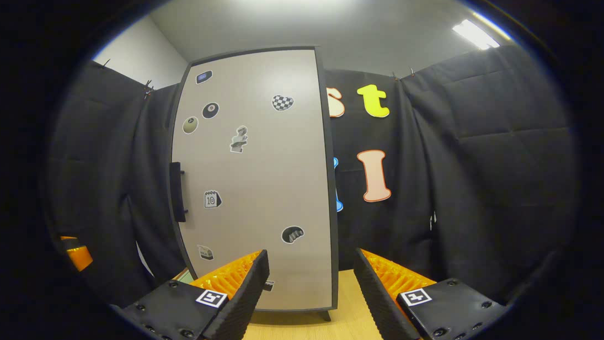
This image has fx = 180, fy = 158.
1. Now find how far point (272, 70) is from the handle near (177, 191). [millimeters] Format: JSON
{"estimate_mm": 383}
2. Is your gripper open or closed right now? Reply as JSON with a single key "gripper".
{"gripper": "open"}
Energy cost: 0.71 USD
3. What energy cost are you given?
0.71 USD
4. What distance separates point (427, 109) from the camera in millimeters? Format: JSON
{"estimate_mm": 693}
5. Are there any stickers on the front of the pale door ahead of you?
Yes, there are several.
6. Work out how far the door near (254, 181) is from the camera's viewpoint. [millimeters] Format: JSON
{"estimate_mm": 349}
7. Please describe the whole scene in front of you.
A tall pale door with a dark frame, a black handle and several stickers stands ahead on a light wooden surface. Black curtains hang around it, with colourful cut-out letters on the right of the door. My two gripper fingers, with orange pads and black-and-white markers, reach in from the bottom.
